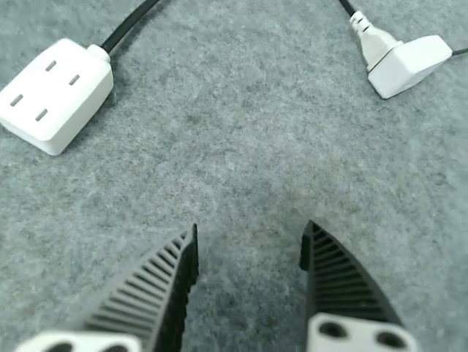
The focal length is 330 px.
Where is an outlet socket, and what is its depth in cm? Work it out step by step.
Pixel: (53, 96)
Edge pixels: (18, 136), (96, 45)
Span in the image = √((96 - 18)² + (136 - 45)²) = 120 px
True span ≈ 5.1 cm
Distance = focal length × true span / span in the image = 330 × 5.1 / 120 = 14.0 cm
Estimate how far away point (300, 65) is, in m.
0.187
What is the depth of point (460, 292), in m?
0.165
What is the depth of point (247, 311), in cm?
14.6
